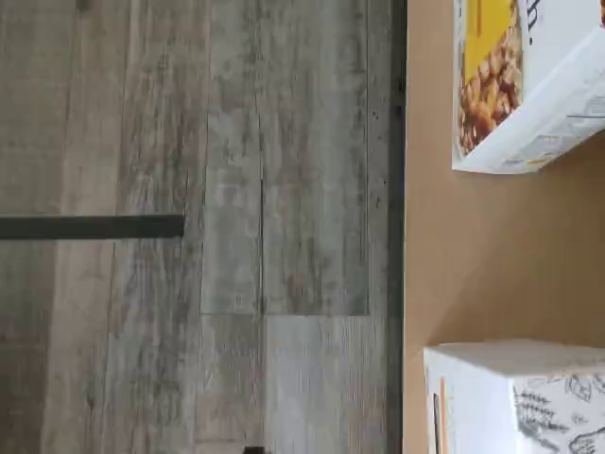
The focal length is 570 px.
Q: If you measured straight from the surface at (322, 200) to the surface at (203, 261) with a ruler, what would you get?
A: Looks like 0.110 m.
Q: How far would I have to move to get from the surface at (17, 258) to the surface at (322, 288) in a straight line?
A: My estimate is 0.249 m.
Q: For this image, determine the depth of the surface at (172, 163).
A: 0.476 m or so.
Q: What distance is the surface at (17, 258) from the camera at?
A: Approximately 0.467 m.
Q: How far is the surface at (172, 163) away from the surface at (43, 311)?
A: The distance is about 0.157 m.
